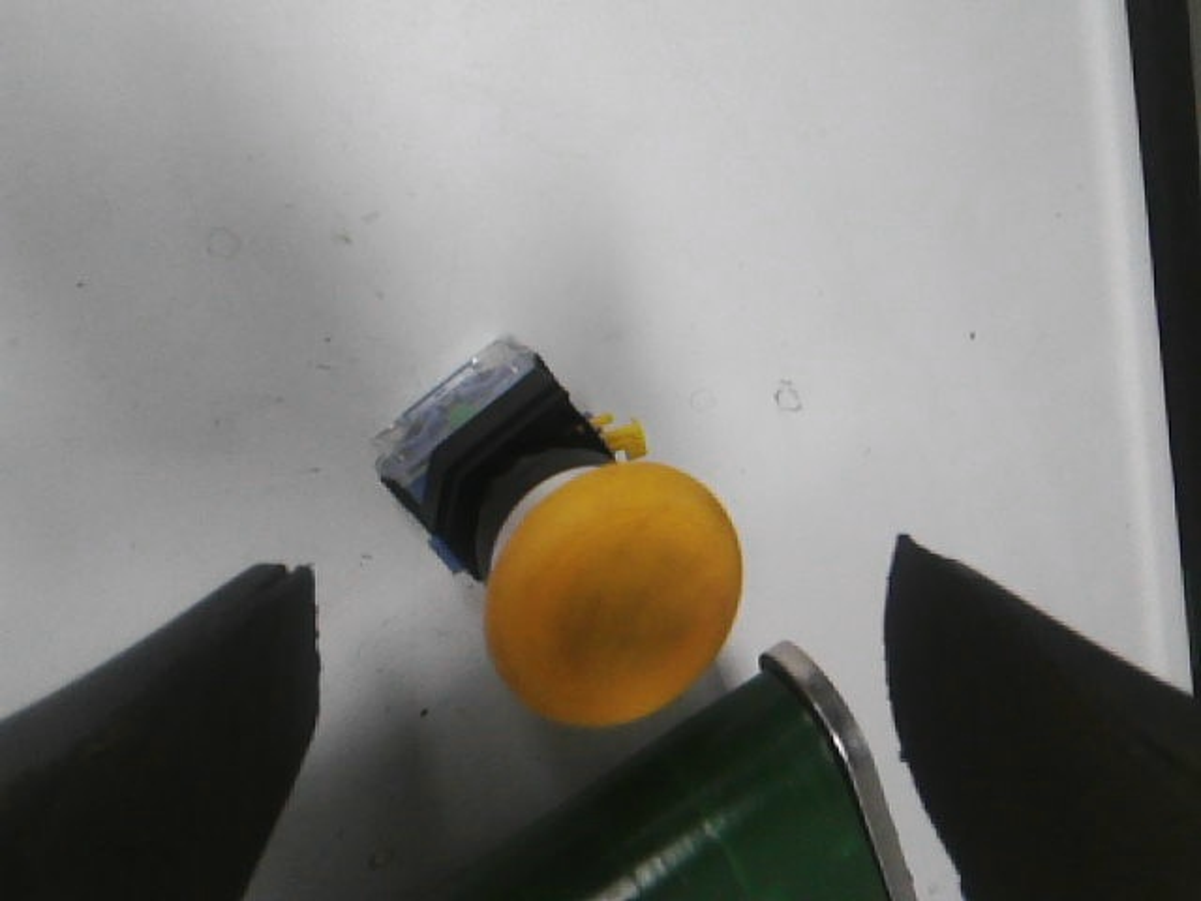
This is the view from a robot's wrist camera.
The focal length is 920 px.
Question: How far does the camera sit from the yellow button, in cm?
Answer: 12.4 cm from the camera.

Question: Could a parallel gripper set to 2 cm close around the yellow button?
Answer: No.

